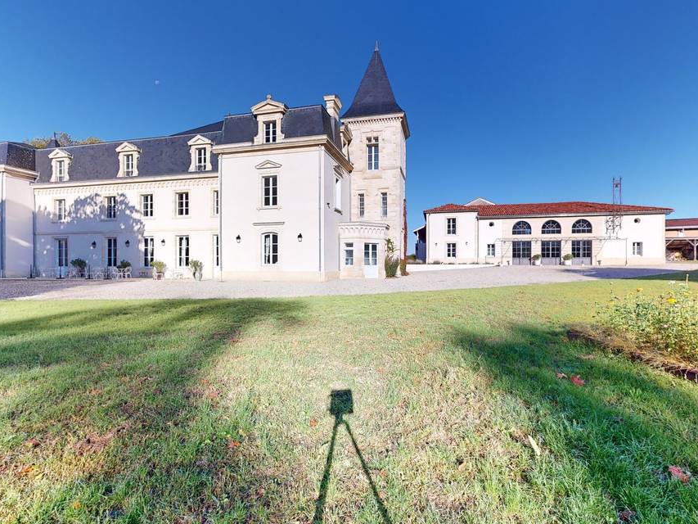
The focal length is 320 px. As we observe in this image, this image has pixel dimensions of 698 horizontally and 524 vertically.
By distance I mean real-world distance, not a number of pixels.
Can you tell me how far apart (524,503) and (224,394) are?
247 centimetres

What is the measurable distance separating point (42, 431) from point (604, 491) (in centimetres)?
371

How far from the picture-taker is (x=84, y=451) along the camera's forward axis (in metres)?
2.21

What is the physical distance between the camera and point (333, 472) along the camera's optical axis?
6.42ft

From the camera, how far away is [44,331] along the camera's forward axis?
17.6ft

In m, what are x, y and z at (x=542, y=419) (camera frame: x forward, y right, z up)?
(2.35, 1.47, -1.19)

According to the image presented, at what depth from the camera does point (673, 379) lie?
9.64 feet

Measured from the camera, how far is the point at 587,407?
2462mm

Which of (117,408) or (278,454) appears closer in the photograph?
(278,454)

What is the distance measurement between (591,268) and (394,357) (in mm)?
27501

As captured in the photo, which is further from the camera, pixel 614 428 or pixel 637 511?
pixel 614 428

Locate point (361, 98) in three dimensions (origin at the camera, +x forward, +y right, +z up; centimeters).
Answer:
(2155, 89, 1104)

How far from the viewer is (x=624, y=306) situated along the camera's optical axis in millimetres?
4031

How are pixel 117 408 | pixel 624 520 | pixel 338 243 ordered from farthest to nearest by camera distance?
pixel 338 243, pixel 117 408, pixel 624 520

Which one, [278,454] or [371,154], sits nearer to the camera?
[278,454]

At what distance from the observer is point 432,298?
28.6ft

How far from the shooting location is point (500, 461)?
199 cm

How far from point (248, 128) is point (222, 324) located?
1462cm

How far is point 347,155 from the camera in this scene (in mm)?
20719

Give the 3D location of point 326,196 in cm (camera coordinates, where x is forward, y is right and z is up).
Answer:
(1659, -110, 338)

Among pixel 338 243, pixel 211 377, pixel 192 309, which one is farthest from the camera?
pixel 338 243

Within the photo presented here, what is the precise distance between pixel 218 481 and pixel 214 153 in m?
18.8

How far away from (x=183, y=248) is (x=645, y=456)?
21.6 m
